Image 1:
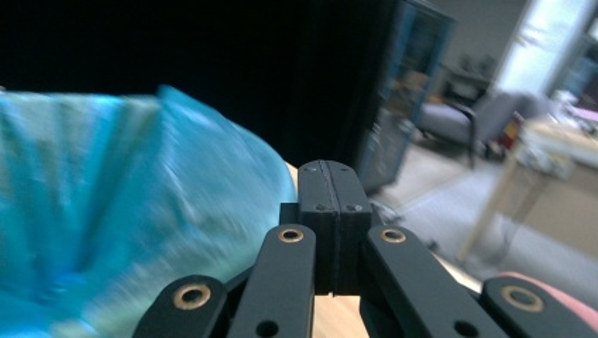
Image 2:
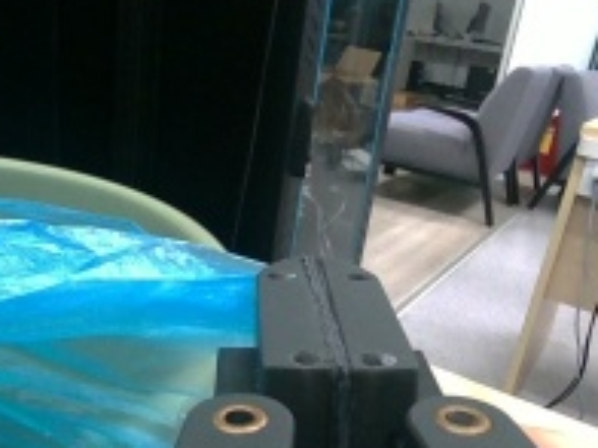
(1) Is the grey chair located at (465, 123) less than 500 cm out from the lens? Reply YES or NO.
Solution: YES
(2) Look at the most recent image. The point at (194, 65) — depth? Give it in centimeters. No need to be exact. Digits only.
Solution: 149
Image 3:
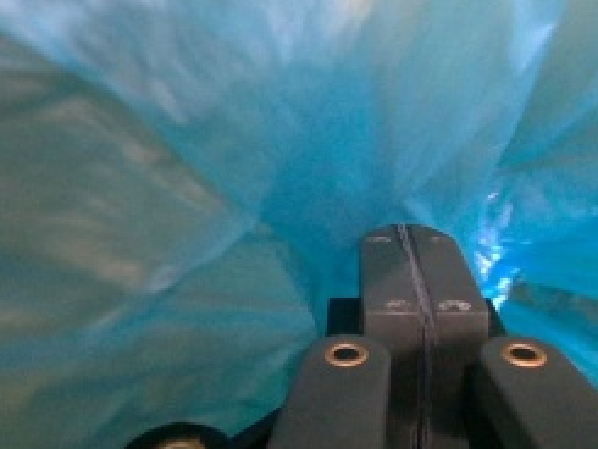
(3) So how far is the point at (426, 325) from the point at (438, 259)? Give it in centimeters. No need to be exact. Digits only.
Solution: 2
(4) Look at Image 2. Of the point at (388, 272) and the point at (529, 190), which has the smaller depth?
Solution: point at (388, 272)
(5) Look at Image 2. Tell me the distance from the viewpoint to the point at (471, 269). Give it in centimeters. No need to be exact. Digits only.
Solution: 267
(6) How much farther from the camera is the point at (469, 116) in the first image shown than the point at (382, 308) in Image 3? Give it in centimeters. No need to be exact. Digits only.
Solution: 277
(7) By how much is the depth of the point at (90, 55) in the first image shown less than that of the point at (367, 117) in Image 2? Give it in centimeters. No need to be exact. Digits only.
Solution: 92
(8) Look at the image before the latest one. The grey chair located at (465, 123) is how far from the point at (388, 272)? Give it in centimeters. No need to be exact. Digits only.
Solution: 110
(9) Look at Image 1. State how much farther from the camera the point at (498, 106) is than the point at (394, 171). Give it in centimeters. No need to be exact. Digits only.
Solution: 79
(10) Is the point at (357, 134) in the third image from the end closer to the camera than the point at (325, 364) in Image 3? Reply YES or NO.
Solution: NO
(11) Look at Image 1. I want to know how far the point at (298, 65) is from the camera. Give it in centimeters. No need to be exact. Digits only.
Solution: 151
